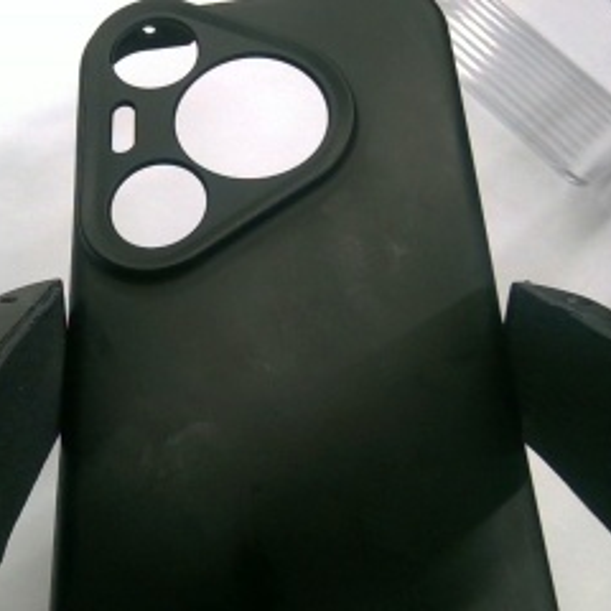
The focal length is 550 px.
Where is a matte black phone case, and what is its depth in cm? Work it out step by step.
Pixel: (296, 477)
Opposite edges: (72, 305), (497, 305)
Size in the image = 497 - 72 = 425 px
Physical size: about 6.8 cm
Depth = focal length * physical size / size in the image = 550 * 6.8 / 425 = 8.8 cm
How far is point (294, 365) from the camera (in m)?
0.083
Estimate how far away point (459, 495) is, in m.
0.080
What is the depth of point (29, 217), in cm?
19.6
